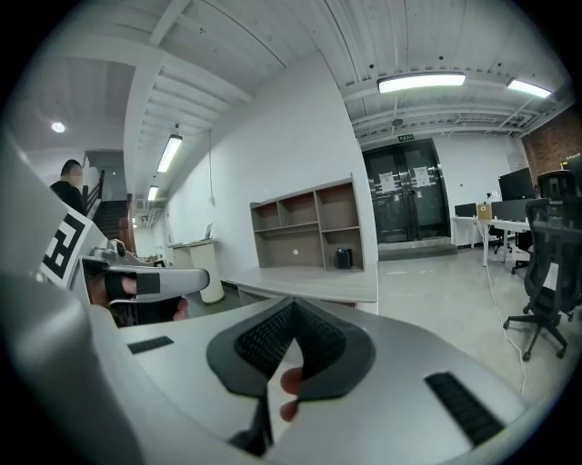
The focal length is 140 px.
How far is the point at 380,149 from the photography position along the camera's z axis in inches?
112.12

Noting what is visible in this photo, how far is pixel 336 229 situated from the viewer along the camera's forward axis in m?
0.828

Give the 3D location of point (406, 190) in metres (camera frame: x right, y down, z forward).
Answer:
(2.693, -0.995, 2.696)

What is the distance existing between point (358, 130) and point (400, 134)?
0.868m

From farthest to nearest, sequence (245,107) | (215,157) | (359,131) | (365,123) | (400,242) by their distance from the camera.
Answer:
(400,242) > (359,131) > (365,123) > (215,157) > (245,107)

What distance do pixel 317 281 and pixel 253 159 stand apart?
1312 mm

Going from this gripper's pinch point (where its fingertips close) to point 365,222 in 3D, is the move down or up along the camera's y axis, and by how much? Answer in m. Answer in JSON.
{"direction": "up", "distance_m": 0.110}

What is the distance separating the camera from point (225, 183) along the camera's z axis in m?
1.601

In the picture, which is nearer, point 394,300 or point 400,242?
point 394,300

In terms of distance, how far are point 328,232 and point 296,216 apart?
29.0 cm

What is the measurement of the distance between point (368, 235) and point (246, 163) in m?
1.379

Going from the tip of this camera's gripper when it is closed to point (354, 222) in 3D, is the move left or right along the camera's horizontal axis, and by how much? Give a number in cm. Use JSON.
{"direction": "right", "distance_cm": 41.2}

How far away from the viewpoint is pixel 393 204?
9.509ft

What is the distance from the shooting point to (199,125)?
5.362 ft

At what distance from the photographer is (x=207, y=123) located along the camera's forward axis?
1665mm

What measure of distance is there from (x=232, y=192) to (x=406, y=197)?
12.002 ft

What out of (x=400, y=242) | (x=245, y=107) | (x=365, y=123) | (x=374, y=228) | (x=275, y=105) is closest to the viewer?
(x=374, y=228)

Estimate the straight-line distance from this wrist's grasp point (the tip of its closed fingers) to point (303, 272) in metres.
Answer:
0.859

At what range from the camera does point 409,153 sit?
8.155 ft

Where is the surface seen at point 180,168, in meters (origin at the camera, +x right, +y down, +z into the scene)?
(-2.770, -1.545, 2.623)

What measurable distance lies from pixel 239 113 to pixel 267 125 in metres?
0.669

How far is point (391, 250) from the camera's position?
9.502 feet

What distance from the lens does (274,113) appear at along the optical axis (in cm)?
113.1

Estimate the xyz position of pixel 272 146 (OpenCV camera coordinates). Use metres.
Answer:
(-0.204, -0.806, 1.173)

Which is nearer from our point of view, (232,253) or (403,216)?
(232,253)

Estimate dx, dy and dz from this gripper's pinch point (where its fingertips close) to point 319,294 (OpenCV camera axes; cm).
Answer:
(12.5, 23.9, 48.8)

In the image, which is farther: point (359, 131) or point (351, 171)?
point (359, 131)
